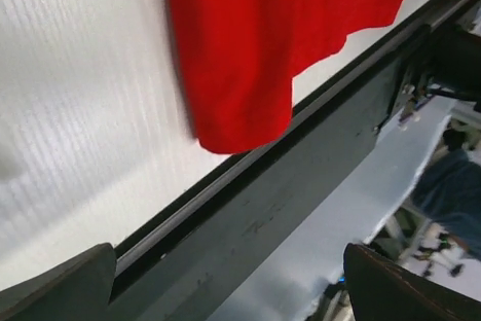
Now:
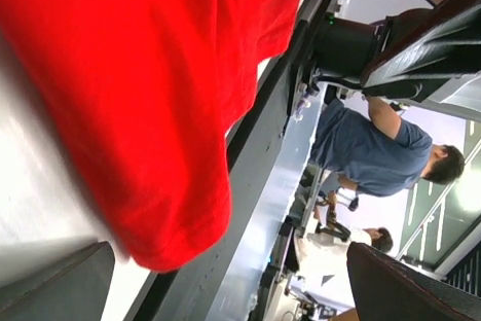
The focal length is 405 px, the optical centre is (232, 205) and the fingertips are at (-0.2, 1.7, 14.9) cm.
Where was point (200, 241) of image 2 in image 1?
[255, 133]
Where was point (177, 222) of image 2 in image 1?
[239, 109]
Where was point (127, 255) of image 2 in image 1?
[194, 135]
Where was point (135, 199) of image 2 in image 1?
[208, 61]
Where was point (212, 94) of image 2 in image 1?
[292, 0]
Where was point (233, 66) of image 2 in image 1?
out of view
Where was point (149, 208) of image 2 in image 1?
[216, 76]
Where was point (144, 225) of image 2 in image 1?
[209, 93]
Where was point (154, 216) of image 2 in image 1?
[220, 87]
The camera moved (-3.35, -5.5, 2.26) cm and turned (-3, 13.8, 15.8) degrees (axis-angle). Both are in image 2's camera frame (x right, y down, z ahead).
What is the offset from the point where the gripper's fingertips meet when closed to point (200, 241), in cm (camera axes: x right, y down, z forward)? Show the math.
In image 1: (255, 133)
Lens distortion: small
Corrected for the turn = (255, 133) rotated by (3, -13.8, -15.8) degrees = (133, 119)
Disparity in y = 119 - 241 = -122 px
Pixels from centre = 119 - 205 = -86 px
Depth = (focal length · move down - pixels from centre · move ahead) / disparity = (405 · (-5.5) - (-86) · 2.26) / (-122) = (-2227.5 - (-194.36)) / (-122) = -2033.14 / (-122) = 16.7 cm
Right of the camera = (x - centre x) · depth / focal length = (200 - 232) · 16.7 / 405 = -1.3 cm
Down from the camera = (y - centre y) · depth / focal length = (241 - 205) · 16.7 / 405 = 1.5 cm
Offset = (right, down, depth) - fingertips = (-1.3, 1.5, 16.7) - (-0.2, 1.7, 14.9) = (-1.1, -0.2, 1.8) cm
If I closed now, would that point be between the fingertips? maybe
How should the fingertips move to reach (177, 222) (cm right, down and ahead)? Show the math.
In image 1: (239, 109)
Lens distortion: small
Corrected for the turn = (239, 109) rotated by (3, -13.8, -15.8) degrees = (109, 98)
Disparity in y = 98 - 222 = -124 px
Pixels from centre = 98 - 205 = -107 px
Depth = (focal length · move down - pixels from centre · move ahead) / disparity = (405 · (-5.5) - (-107) · 2.26) / (-124) = (-2227.5 - (-241.82)) / (-124) = -1985.68 / (-124) = 16.0 cm
Right of the camera = (x - centre x) · depth / focal length = (177 - 232) · 16.0 / 405 = -2.2 cm
Down from the camera = (y - centre y) · depth / focal length = (222 - 205) · 16.0 / 405 = 0.7 cm
Offset = (right, down, depth) - fingertips = (-2.2, 0.7, 16.0) - (-0.2, 1.7, 14.9) = (-2.0, -1.0, 1.1) cm
If I closed now, would that point be between the fingertips? maybe
